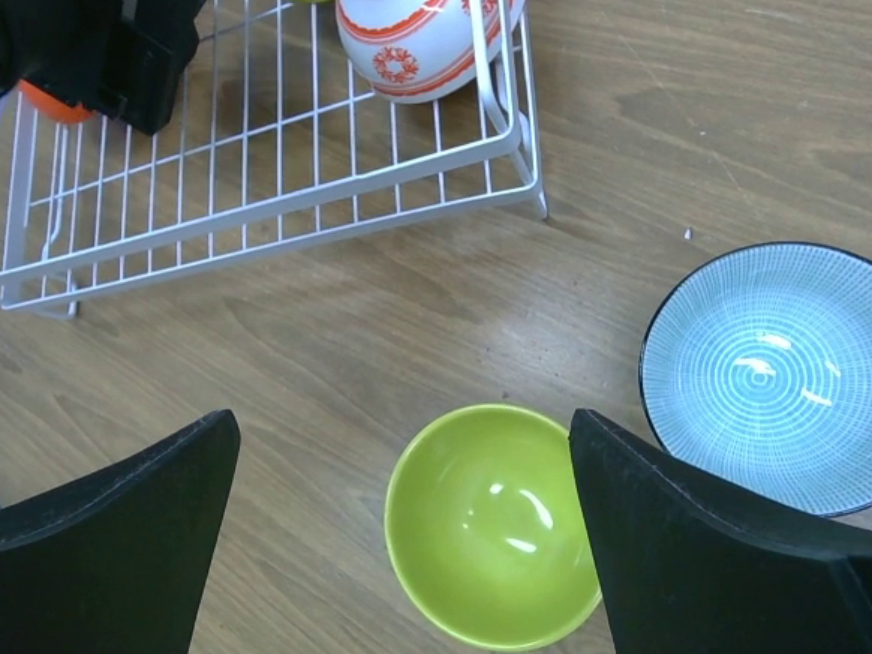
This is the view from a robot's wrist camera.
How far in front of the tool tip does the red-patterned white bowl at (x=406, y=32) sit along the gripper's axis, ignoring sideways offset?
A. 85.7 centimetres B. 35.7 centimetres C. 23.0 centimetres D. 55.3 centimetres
C
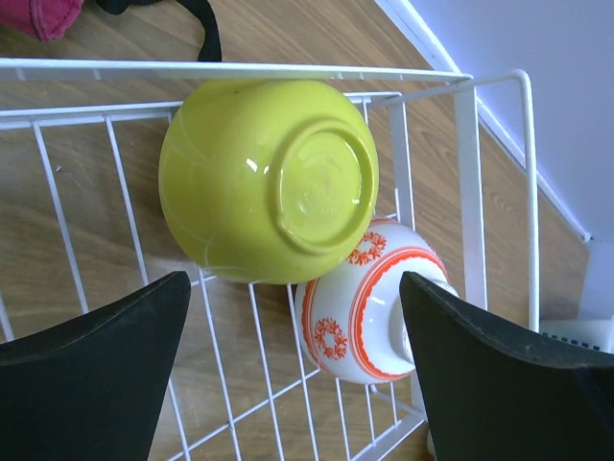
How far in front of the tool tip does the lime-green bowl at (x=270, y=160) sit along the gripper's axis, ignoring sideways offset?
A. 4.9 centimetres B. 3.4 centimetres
B
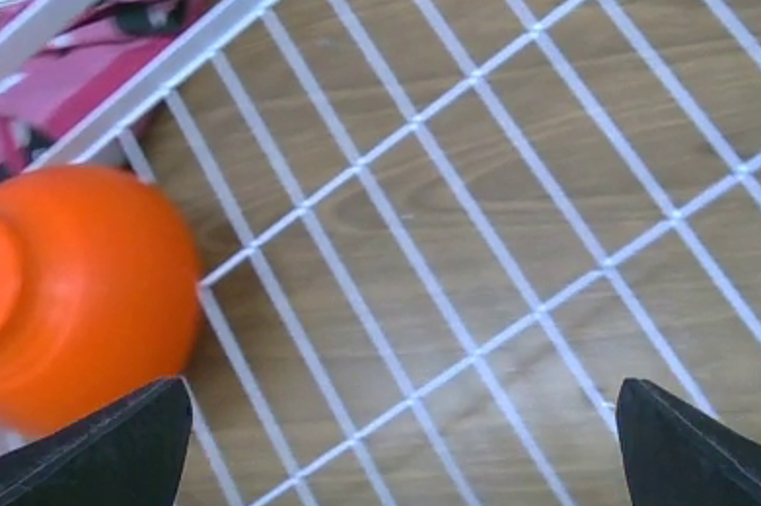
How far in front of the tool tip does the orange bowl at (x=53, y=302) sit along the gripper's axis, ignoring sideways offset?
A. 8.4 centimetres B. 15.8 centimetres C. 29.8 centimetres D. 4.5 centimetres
A
